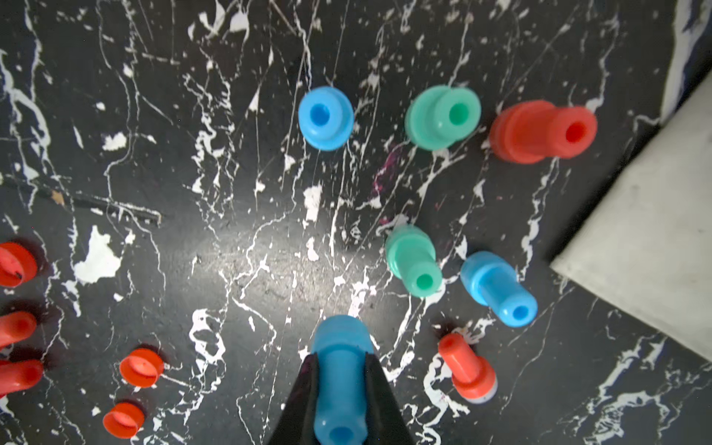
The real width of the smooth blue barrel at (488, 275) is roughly 0.9 inches.
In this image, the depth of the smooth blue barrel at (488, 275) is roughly 5.3 inches.
